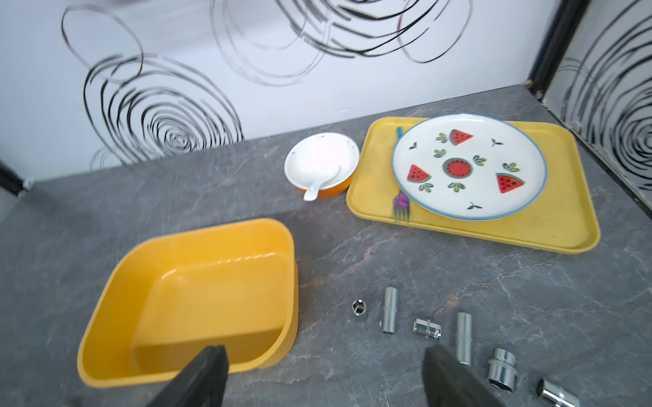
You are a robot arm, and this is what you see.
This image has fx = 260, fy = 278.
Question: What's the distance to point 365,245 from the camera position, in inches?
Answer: 14.4 inches.

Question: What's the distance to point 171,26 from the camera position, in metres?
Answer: 0.449 metres.

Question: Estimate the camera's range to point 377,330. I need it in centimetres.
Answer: 29.9 centimetres.

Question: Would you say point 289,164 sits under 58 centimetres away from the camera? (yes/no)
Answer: Yes.

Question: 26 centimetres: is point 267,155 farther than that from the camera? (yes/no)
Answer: Yes.

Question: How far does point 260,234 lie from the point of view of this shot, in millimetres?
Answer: 356 millimetres.

